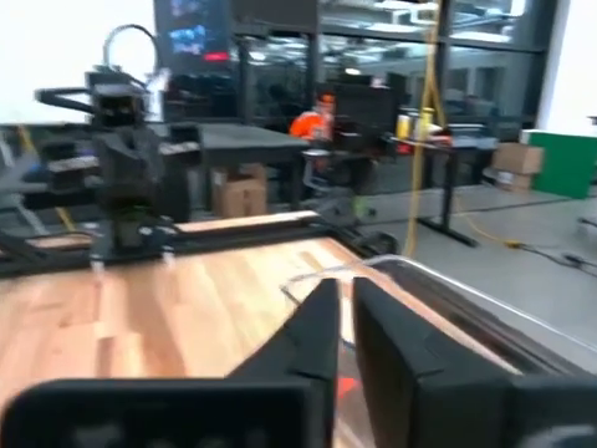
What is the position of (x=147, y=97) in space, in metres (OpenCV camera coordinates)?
(-0.193, -0.162, 0.519)

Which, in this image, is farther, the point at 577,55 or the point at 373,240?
the point at 577,55

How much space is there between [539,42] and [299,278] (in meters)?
5.505

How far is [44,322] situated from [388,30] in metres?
4.098

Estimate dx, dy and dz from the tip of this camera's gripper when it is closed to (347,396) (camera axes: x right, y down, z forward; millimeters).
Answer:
(34, 152, 286)

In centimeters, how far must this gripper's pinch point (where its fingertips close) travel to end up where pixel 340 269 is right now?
57.2

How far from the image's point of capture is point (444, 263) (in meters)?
2.762

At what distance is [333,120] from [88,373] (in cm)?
209.3

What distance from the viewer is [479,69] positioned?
4521 millimetres

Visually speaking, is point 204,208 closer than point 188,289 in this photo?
No

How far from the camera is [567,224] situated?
3661 mm

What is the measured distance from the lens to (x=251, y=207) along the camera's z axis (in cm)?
327.5

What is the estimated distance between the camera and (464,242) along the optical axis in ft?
10.276

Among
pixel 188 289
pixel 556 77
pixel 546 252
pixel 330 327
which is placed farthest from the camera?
pixel 556 77

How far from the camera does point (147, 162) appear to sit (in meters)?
0.486

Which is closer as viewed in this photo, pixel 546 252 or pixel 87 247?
pixel 87 247

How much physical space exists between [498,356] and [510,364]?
15 mm

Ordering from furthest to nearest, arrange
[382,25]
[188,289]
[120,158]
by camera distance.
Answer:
[382,25] → [188,289] → [120,158]

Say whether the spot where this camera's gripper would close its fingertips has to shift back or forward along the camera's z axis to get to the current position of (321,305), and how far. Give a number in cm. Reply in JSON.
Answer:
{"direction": "back", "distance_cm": 2.3}

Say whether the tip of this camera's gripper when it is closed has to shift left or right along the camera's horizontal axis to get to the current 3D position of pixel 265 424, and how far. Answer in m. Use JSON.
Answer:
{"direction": "left", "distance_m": 0.017}

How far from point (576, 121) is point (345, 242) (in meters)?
5.239

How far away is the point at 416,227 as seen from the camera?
350.7 cm

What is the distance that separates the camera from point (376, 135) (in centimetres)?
248.4

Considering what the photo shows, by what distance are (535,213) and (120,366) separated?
4.402 metres

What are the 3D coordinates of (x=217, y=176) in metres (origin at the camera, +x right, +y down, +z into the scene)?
(-0.652, -0.385, 3.261)

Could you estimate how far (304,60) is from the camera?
351.5 centimetres

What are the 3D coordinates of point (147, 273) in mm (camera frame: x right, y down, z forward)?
(-240, 78, 648)
